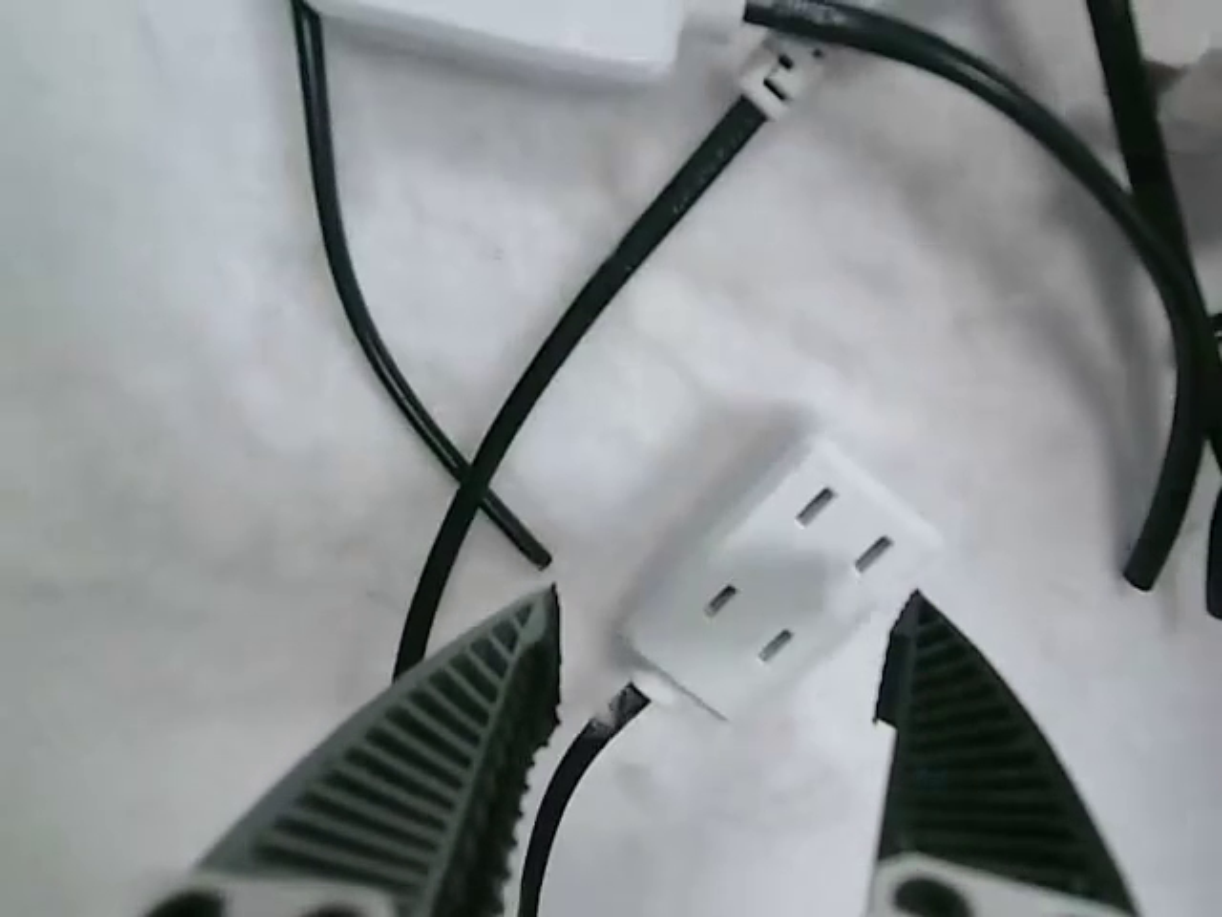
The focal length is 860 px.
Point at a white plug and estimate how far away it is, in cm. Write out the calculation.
Pixel: (804, 543)
Edges: (675, 682), (876, 481)
Apparent span = √((876 − 675)² + (682 − 481)²) = 284 px
Physical span ≈ 5.2 cm
Depth = focal length × physical span ÷ apparent span = 860 × 5.2 ÷ 284 = 15.7 cm
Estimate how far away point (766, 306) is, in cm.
14.3
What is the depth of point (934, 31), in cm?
12.8
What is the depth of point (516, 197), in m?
0.139
